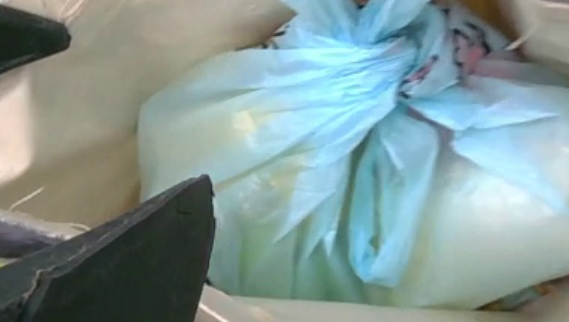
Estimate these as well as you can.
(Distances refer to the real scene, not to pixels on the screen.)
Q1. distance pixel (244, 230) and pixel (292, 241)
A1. approximately 27 mm

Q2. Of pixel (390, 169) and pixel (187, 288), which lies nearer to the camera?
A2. pixel (187, 288)

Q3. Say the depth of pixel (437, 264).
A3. approximately 326 mm

